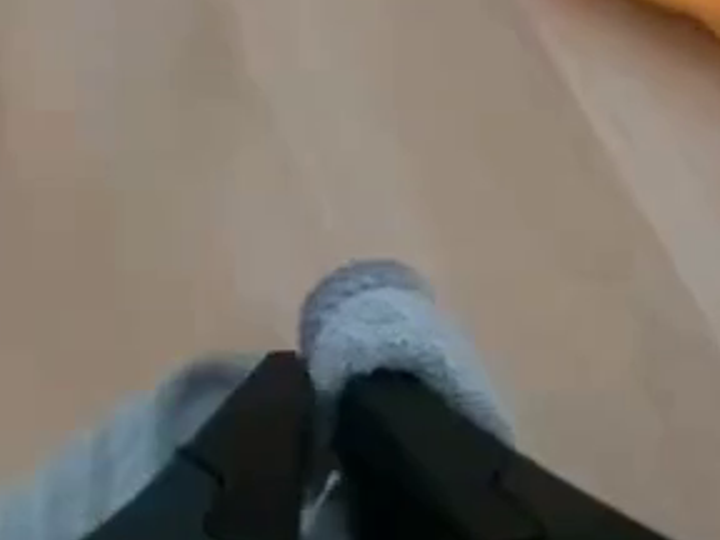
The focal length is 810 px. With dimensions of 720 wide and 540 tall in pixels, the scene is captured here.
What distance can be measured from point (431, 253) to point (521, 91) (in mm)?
53

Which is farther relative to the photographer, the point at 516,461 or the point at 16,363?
the point at 16,363

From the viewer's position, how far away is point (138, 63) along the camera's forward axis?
0.207 meters

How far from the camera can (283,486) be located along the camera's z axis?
2.71 inches

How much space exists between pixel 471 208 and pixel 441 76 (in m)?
0.040

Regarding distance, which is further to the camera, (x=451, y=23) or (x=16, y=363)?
(x=451, y=23)

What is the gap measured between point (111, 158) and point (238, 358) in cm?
6.2

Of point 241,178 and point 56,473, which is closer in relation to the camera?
point 56,473

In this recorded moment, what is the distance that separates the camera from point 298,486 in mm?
71

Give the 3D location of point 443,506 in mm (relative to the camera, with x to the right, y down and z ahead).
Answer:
(7, 19, 69)

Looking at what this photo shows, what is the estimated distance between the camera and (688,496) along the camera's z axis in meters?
0.159

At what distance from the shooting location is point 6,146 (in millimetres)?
191

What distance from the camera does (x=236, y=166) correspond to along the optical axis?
0.192m

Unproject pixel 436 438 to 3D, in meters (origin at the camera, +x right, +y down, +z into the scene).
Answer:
(0.007, 0.016, 0.080)

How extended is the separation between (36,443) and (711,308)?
14.0cm

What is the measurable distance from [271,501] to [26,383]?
0.114 meters

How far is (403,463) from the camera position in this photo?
7.9 centimetres

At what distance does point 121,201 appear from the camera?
0.607 ft

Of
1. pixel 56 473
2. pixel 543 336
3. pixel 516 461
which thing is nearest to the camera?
pixel 516 461

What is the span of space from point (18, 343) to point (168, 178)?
52 millimetres

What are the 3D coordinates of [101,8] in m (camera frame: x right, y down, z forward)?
(-0.072, -0.073, 0.217)

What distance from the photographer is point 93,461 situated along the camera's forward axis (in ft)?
0.504

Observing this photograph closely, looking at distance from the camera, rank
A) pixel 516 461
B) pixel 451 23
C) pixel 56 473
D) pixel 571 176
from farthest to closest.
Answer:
pixel 451 23 > pixel 571 176 > pixel 56 473 > pixel 516 461
